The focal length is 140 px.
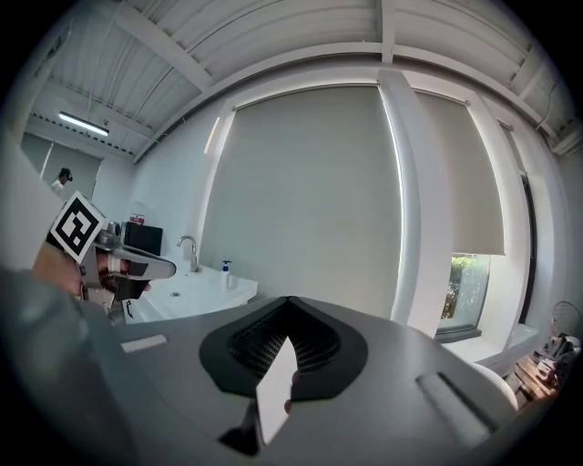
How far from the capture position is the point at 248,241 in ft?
3.17

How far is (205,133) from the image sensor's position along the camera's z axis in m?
1.15

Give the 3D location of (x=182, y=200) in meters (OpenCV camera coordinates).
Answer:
(-1.012, -0.285, 1.095)

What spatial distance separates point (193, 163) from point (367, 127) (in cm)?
155.2

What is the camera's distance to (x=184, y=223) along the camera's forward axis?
1035 millimetres

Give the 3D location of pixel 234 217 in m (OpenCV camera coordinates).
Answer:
(-0.434, -0.108, 1.036)

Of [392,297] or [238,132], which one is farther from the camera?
[238,132]

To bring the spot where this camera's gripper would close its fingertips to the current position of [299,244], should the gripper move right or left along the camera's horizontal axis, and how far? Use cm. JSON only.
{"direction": "right", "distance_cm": 6.4}

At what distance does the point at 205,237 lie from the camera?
112.5 centimetres

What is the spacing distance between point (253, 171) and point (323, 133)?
0.61 m

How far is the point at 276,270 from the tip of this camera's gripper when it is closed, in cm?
79.8

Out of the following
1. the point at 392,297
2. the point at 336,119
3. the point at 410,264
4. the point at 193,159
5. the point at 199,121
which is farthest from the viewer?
the point at 199,121

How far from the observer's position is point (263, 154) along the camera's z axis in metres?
1.02

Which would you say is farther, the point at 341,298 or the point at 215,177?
the point at 215,177

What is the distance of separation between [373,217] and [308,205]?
0.40 m

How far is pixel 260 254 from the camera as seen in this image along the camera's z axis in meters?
0.92

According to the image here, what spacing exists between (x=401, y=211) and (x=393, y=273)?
0.36 meters

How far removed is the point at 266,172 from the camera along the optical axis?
991 millimetres

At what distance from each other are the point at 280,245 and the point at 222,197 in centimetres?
67.9

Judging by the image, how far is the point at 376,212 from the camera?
72.3 cm

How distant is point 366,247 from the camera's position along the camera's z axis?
721mm

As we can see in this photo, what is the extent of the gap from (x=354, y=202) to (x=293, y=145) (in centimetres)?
62.5

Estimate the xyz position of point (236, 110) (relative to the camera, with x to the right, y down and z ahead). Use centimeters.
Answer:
(-63.0, -142.0, 125.7)

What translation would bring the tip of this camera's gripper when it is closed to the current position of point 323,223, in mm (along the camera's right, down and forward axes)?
(211, -98, 708)

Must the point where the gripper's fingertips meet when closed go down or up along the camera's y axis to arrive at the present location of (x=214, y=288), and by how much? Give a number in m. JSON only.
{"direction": "down", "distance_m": 0.254}

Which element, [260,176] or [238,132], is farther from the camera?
[238,132]

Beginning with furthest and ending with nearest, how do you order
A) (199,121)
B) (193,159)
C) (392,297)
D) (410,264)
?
(199,121) > (193,159) > (392,297) > (410,264)
